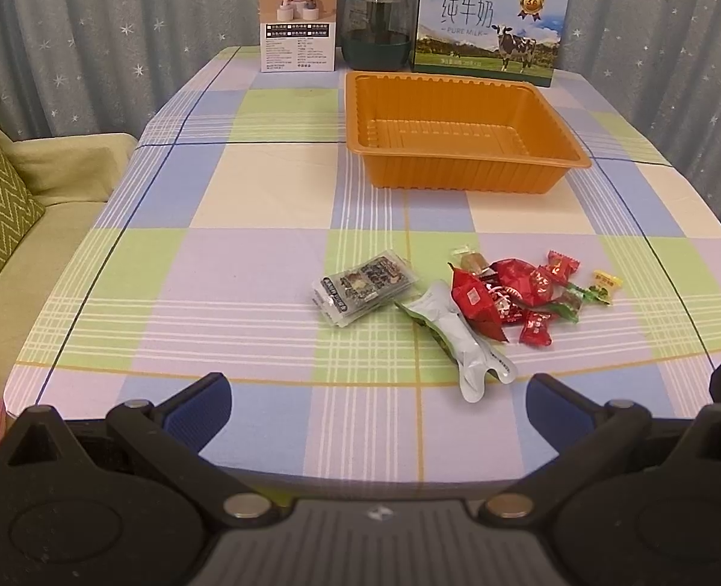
farther-by the small white box at column 300, row 27 vs the empty orange tray at column 464, row 182 (inches)	7.5
farther-by the yellow candy at column 607, row 282 vs the silver-green pouch at column 461, row 342 (inches)	2.5
farther-by the blue milk carton at column 490, row 26 vs the point at column 569, row 139 (inches)	7.8
farther-by the point at column 123, row 71 vs the point at column 114, row 448 (inches)	32.8
farther-by the point at column 683, row 383 vs the point at column 378, row 492 (inches)	1.9
the point at column 692, row 353 z distance from camera (inches)	13.5
